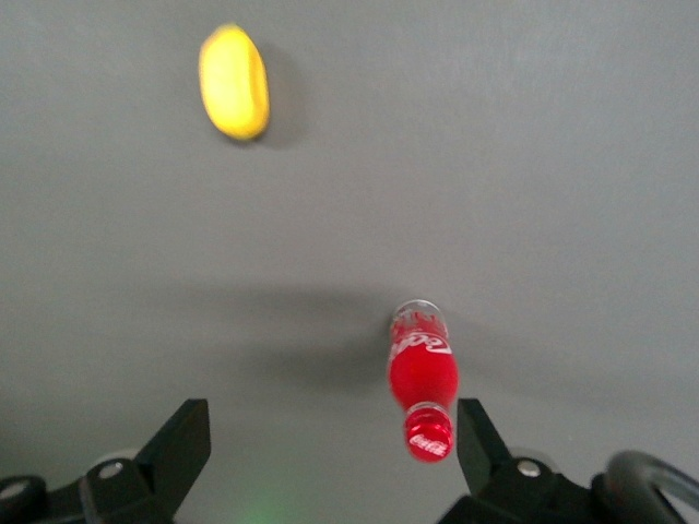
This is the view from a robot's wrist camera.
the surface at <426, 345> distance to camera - 29.1 centimetres
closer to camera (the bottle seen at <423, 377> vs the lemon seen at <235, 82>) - The bottle
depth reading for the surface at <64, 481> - 48.7 centimetres
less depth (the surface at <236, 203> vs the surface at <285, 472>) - The surface at <236, 203>
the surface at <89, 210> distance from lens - 40.8 centimetres
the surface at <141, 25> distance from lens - 36.6 centimetres
